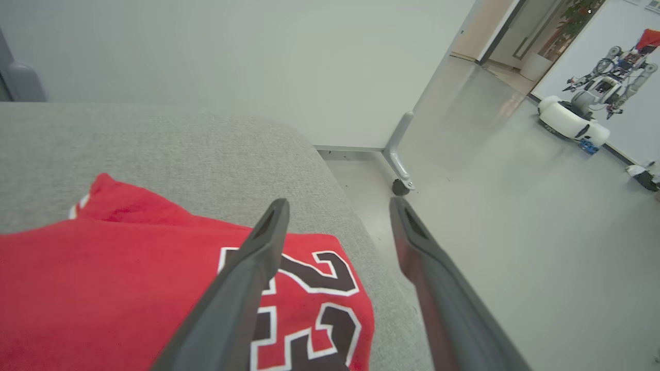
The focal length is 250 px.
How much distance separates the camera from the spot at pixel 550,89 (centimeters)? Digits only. 266.3
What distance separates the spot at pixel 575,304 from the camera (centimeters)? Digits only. 82.7
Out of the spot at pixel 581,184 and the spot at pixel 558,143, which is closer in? spot at pixel 581,184
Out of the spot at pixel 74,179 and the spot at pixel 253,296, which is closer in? spot at pixel 253,296
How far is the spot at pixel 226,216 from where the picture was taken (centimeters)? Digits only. 20.4
